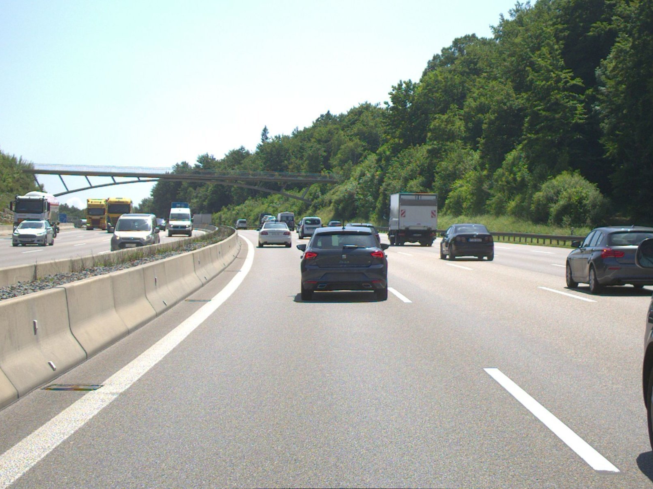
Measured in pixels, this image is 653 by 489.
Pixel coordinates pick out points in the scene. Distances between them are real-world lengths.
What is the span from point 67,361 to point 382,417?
4.13 m

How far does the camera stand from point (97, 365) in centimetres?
1495

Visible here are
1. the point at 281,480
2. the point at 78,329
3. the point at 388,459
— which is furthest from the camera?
the point at 78,329

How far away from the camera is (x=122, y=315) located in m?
18.4

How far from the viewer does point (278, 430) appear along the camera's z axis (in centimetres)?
1034

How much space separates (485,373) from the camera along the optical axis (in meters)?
14.1

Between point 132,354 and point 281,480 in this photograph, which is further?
point 132,354

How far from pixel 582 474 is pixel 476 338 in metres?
9.89

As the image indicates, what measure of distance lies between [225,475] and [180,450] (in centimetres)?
101

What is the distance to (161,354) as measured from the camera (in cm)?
1616

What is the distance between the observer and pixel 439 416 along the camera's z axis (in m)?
11.0

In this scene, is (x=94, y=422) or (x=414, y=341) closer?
(x=94, y=422)

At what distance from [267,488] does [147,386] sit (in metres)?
5.19

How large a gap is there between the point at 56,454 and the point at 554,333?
11.1 meters

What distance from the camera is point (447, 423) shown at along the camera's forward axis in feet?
34.9

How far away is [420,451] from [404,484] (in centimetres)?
127

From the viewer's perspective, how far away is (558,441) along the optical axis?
976 centimetres

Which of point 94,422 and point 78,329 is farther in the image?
point 78,329

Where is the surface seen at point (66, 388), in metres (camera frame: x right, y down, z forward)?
(-2.41, 1.33, 13.00)

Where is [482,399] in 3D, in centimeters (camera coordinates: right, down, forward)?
(136, 134, 1215)

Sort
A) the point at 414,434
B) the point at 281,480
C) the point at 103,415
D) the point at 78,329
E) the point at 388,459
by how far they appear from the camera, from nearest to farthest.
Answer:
the point at 281,480, the point at 388,459, the point at 414,434, the point at 103,415, the point at 78,329

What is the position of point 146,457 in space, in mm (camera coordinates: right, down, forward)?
(-1167, 1379, 9096)

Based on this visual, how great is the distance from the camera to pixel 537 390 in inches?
508
